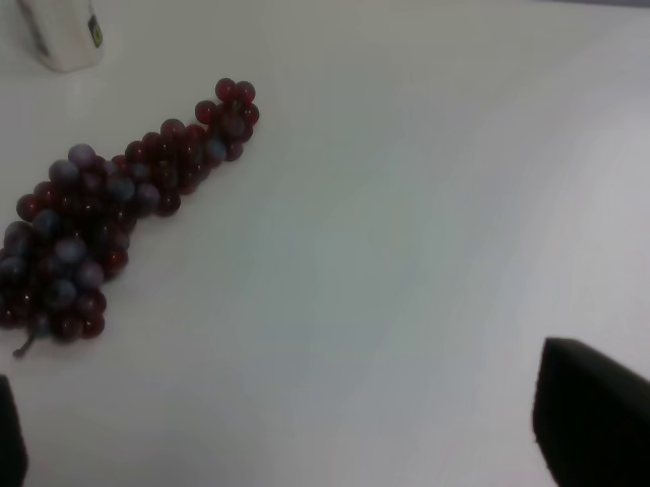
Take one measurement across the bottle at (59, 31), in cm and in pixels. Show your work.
Real size: about 5.4 cm
Edge pixels: (34, 39), (98, 19)
Size in pixels = sqrt((98 - 34)^2 + (39 - 19)^2) = 67 px
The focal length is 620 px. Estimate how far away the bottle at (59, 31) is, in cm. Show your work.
Distance from the camera = focal length * real size / size in pixels = 620 * 5.4 / 67 = 50.0 cm
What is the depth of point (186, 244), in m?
0.440
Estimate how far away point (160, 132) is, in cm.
45.5
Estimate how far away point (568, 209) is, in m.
0.461
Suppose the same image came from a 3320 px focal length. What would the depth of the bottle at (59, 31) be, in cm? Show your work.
Distance from the camera = focal length * real size / size in pixels = 3320 * 5.4 / 67 = 267.6 cm
